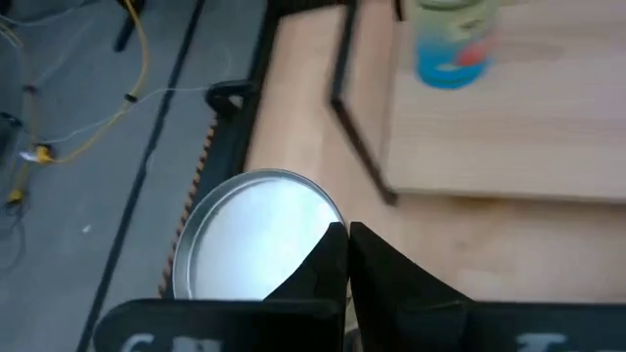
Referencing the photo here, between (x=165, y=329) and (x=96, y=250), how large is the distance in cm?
198.9

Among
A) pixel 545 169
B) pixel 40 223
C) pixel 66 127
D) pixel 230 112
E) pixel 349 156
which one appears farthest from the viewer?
pixel 66 127

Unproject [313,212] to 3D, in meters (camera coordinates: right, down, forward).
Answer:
(-0.001, 0.013, 0.121)

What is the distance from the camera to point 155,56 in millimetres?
2153

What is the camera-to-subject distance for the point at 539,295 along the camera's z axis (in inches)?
9.91

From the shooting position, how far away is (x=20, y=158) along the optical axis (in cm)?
224.1

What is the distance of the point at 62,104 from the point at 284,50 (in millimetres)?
2655

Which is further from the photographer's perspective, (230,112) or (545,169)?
(230,112)

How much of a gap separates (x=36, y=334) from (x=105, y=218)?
2.032ft

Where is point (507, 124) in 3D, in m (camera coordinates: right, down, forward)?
(0.163, -0.046, 0.268)

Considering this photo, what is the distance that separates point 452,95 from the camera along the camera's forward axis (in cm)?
29.5

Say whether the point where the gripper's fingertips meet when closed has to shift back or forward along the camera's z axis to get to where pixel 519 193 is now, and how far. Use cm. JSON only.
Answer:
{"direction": "forward", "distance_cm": 13.6}

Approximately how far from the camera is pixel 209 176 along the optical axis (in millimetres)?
399

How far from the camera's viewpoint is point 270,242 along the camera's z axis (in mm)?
123

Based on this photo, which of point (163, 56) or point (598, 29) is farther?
point (163, 56)

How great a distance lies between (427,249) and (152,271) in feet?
4.892

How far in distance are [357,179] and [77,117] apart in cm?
255.5

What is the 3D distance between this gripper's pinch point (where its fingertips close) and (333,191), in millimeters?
242

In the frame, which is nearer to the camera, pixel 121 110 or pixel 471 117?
pixel 471 117

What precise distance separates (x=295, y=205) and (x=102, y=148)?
7.461 feet

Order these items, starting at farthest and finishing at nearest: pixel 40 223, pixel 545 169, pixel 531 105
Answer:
pixel 40 223 → pixel 531 105 → pixel 545 169

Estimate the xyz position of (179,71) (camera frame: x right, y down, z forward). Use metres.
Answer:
(-0.860, -0.676, 1.983)

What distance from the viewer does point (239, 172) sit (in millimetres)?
394

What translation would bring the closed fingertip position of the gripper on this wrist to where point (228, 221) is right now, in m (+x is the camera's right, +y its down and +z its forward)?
(-0.046, -0.002, 0.021)

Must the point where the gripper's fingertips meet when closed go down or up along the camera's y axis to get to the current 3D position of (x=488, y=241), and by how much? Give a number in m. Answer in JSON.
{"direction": "down", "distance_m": 0.036}

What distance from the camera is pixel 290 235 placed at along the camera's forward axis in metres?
0.122

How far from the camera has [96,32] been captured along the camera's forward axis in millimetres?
2598
